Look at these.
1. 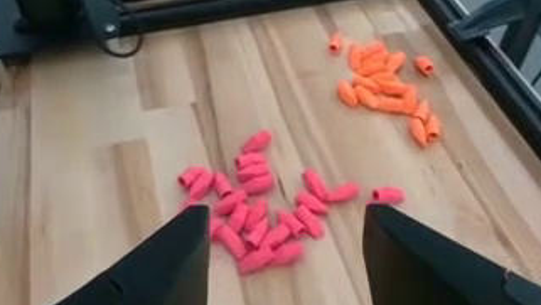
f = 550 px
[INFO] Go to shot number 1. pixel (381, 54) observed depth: 49.8 cm
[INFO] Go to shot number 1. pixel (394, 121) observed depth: 45.7 cm
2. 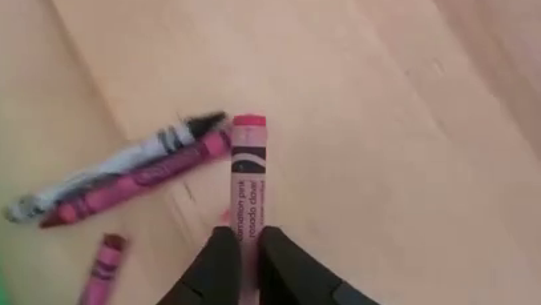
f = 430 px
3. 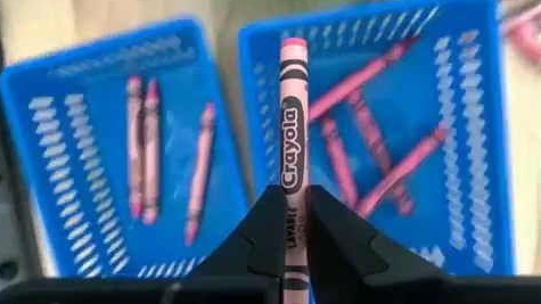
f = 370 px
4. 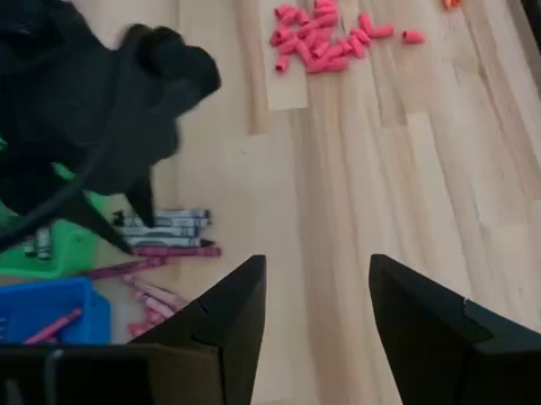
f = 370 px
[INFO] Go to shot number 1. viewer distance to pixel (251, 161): 41.6 cm
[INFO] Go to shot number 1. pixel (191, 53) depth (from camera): 50.4 cm
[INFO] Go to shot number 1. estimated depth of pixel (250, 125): 45.0 cm
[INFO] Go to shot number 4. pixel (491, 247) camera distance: 31.6 cm
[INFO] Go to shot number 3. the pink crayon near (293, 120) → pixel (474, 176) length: 12.1 cm
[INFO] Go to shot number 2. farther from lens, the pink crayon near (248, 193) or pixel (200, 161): Pixel (200, 161)
